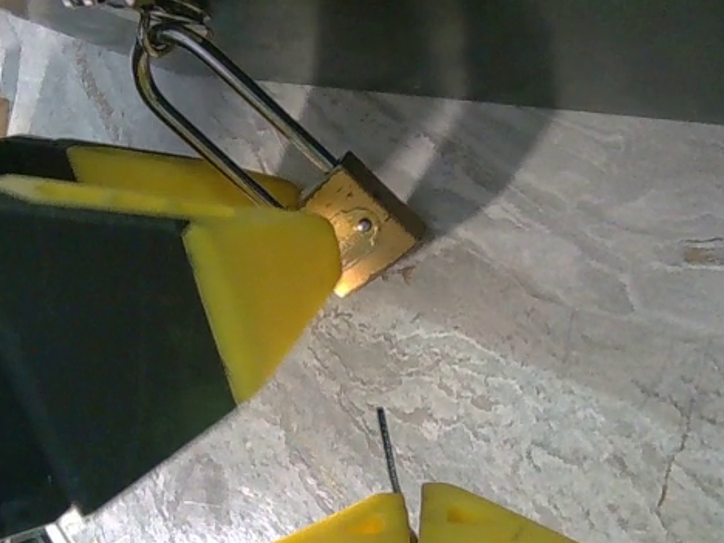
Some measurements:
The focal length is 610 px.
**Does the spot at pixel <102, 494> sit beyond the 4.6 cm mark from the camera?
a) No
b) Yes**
b

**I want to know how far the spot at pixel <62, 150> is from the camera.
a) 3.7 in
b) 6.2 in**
b

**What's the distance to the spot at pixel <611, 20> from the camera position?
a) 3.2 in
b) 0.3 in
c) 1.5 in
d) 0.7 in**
a

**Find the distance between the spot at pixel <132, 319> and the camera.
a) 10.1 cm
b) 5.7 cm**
a

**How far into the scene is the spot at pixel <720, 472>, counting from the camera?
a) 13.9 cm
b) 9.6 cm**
b

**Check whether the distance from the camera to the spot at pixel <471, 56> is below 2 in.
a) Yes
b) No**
b

